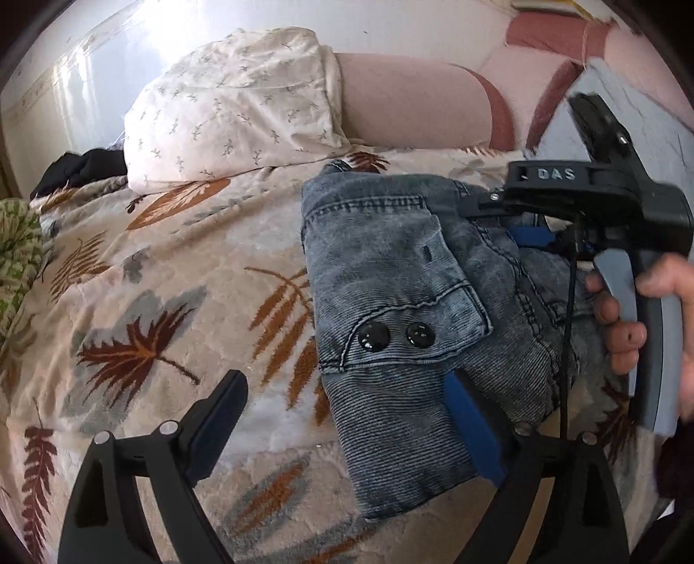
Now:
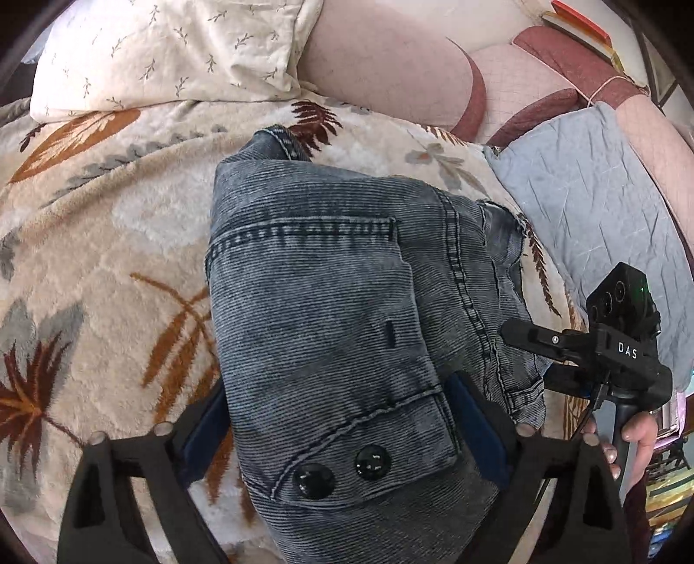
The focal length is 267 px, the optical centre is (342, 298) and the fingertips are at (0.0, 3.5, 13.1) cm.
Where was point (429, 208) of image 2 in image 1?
[447, 190]
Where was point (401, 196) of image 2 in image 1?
[426, 183]
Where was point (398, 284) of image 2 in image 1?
[429, 226]
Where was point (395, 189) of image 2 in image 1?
[420, 180]
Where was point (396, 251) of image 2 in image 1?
[426, 212]
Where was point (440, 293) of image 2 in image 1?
[465, 234]
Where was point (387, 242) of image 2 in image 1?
[419, 208]
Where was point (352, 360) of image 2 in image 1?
[402, 272]
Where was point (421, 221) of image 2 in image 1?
[442, 198]
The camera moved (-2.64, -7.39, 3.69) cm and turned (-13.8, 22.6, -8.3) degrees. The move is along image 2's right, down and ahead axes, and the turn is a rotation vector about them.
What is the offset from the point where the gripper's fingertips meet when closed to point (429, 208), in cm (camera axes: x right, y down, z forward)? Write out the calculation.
In image 1: (447, 190)
Lens distortion: too large to triangulate
Depth ≈ 13.5 cm
Right of the camera ≈ 4.8 cm
Down from the camera ≈ -5.0 cm
Offset = (right, down, depth) − fingertips = (4.8, -5.0, 13.5) − (0.0, 3.5, 13.1) = (4.8, -8.5, 0.4) cm
Between the fingers? no
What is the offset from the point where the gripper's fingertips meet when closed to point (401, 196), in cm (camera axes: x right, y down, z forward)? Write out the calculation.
In image 1: (426, 183)
Lens distortion: too large to triangulate
Depth ≈ 12.9 cm
Right of the camera ≈ 3.1 cm
Down from the camera ≈ -5.3 cm
Offset = (right, down, depth) − fingertips = (3.1, -5.3, 12.9) − (0.0, 3.5, 13.1) = (3.1, -8.8, -0.2) cm
Between the fingers? no
